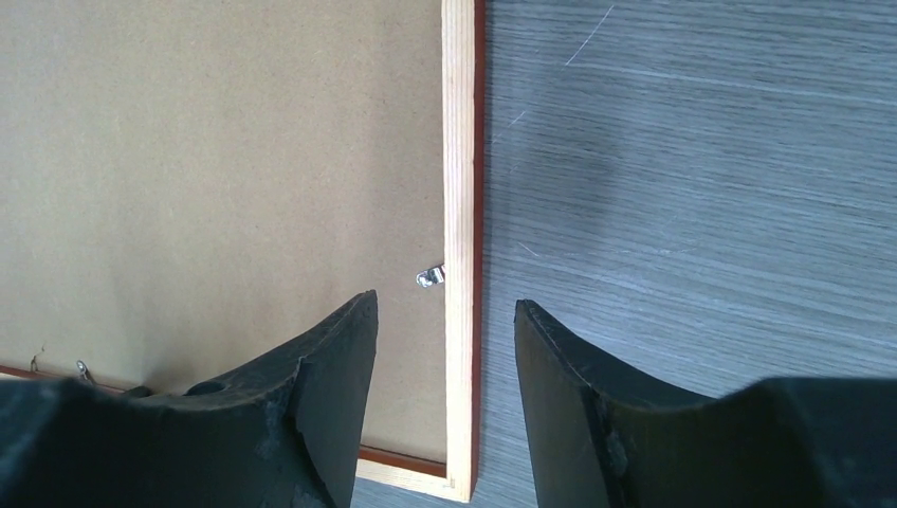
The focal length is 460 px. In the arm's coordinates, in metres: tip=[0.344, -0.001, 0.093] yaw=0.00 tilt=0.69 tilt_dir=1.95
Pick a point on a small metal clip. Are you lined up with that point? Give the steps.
Small metal clip: pixel (431, 277)
Where the gripper would land if lowered straight down: (495, 250)
Gap right in the image ≈ -0.033 m
Gap up in the image ≈ -0.017 m
Image right, in the arm's axes = (cos(yaw), sin(yaw)) = (cos(0.00), sin(0.00)) = (1.000, 0.000)
Image up, in the arm's axes = (-sin(yaw), cos(yaw)) = (0.000, 1.000)
Move = gap right * image right + gap up * image up = -0.033 * (1.000, 0.000) + (-0.017) * (0.000, 1.000) = (-0.033, -0.017) m
Goal = tip + move = (0.344, -0.001) + (-0.033, -0.017) = (0.311, -0.018) m
Distance to move = sqrt((-0.033)^2 + (-0.017)^2) = 0.037 m
Lined up (within 0.02 m)? 0.037 >= 0.02, so no
